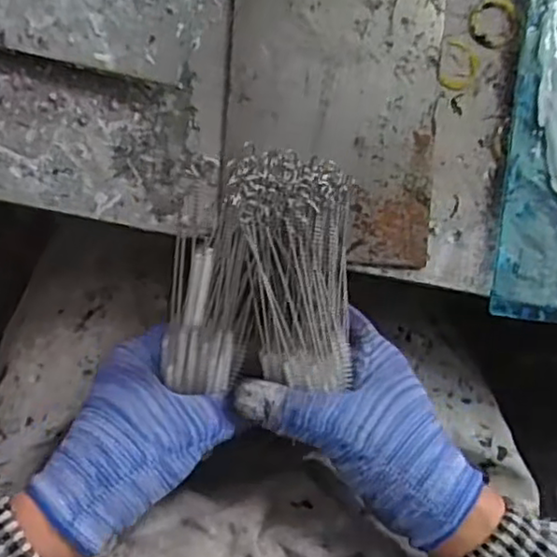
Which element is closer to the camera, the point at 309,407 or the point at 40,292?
the point at 309,407

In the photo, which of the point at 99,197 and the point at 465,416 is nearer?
the point at 99,197

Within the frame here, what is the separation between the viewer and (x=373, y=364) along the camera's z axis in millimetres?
372

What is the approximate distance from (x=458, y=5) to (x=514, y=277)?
0.166 metres

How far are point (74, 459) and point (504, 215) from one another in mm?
274

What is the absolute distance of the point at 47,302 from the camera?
47.4cm

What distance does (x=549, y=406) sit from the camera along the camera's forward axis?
1290 millimetres

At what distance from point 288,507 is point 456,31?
0.301 metres

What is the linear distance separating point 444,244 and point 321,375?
11.4 centimetres

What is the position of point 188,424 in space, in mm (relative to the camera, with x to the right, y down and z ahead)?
(-45, 74, 341)

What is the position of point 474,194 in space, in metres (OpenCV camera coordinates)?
(0.118, -0.051, 0.407)

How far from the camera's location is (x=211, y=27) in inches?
15.29

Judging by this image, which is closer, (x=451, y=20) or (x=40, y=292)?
(x=451, y=20)

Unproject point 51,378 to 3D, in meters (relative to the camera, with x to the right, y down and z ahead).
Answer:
(-0.147, 0.065, 0.441)

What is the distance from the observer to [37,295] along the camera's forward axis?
1.584 ft

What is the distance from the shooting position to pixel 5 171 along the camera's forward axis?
0.377 meters

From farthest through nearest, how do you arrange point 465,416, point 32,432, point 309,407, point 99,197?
1. point 465,416
2. point 32,432
3. point 99,197
4. point 309,407

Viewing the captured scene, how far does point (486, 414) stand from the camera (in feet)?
1.561

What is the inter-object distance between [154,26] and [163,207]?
0.323 ft

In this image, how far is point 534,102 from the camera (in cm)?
40.0

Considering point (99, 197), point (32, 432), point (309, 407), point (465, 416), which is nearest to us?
point (309, 407)

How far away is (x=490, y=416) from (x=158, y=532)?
242mm

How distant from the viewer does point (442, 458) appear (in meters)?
0.345
